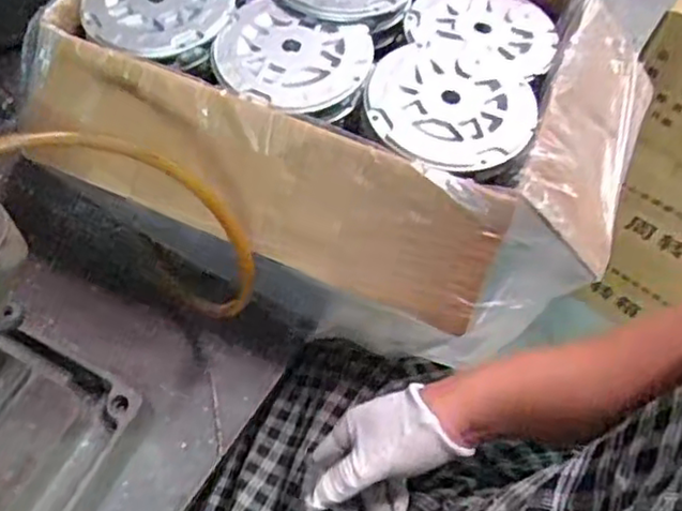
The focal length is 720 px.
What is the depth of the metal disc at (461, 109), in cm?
58.8
